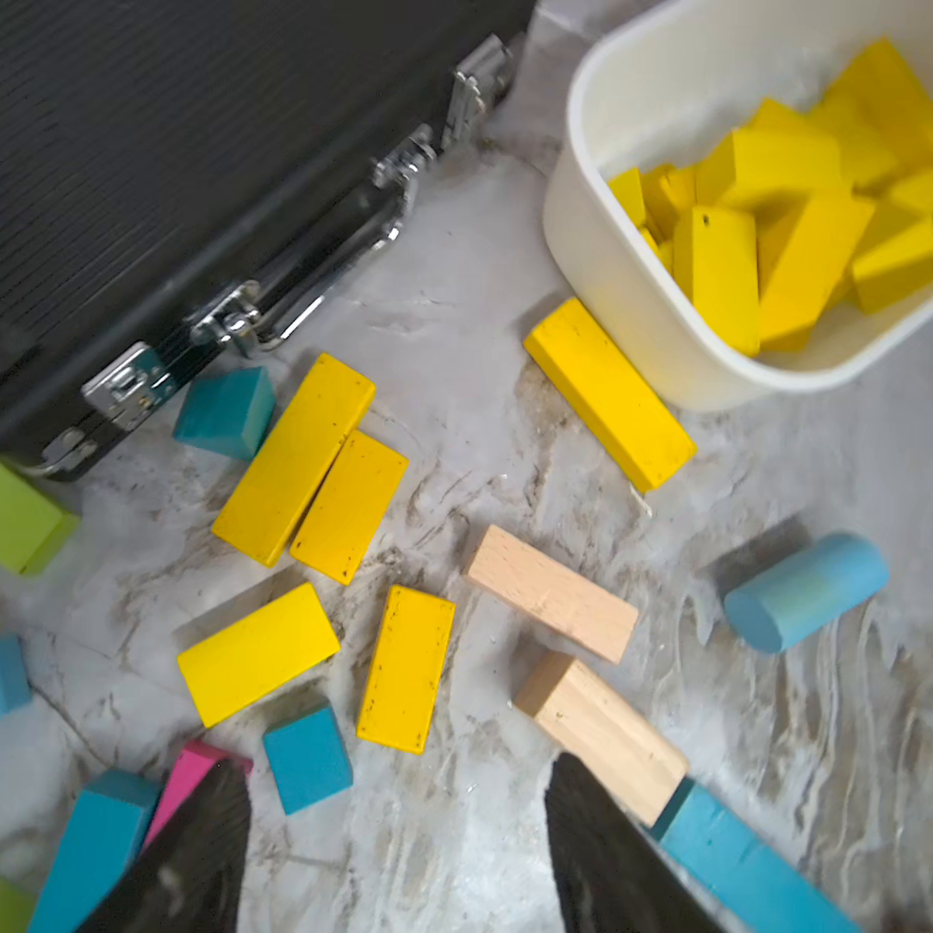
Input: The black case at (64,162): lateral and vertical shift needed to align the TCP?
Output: 0.122 metres left and 0.100 metres up.
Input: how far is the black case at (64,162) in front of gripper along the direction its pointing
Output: Estimated 0.159 metres.
